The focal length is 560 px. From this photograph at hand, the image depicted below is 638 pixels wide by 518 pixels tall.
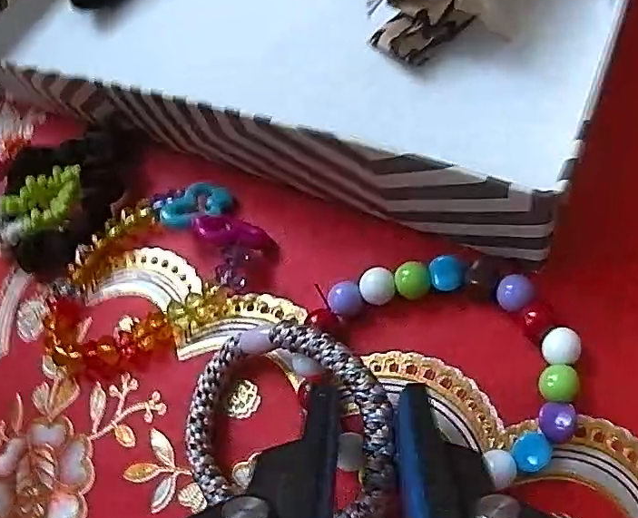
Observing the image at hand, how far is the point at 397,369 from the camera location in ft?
0.455

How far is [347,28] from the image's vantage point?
0.203 metres

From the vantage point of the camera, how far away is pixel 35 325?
18.3 centimetres

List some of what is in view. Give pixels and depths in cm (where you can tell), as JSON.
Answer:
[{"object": "multicoloured bead bracelet", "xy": [560, 384]}, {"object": "black scrunchie", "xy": [96, 179], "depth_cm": 18.9}, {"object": "orange crystal bracelet", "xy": [122, 341]}, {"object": "grey braided hair ring", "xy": [206, 425]}]

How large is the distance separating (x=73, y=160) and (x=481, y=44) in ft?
0.518

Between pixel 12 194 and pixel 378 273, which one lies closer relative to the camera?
pixel 378 273

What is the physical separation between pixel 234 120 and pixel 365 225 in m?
0.048

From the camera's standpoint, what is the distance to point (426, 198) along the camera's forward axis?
0.131 m

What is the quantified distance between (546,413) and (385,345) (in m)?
0.045

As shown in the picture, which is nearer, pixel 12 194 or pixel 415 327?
pixel 415 327

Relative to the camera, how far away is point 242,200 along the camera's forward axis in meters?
0.178

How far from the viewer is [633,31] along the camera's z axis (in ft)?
0.553

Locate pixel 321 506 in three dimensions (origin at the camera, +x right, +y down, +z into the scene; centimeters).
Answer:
(0.0, 4.0, 8.4)

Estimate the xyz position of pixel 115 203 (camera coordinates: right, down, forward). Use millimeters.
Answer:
(-74, -20, 194)

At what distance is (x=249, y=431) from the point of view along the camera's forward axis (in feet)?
0.470

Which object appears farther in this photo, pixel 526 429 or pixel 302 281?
pixel 302 281

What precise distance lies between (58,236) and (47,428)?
2.58 inches

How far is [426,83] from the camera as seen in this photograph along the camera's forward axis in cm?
17.8
